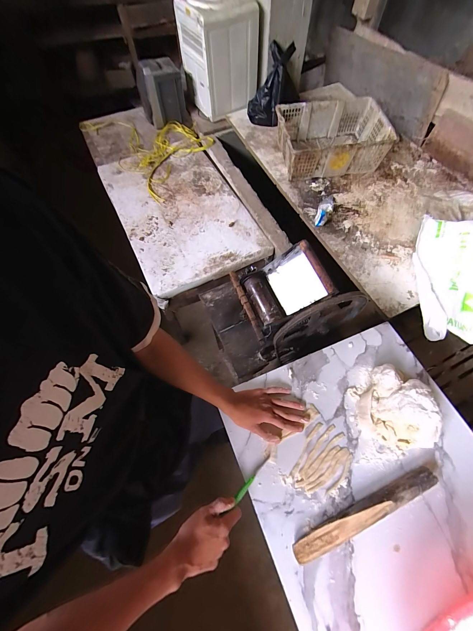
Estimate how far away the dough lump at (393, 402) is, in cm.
55.6
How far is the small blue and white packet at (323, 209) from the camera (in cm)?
109.2
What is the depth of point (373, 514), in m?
0.468
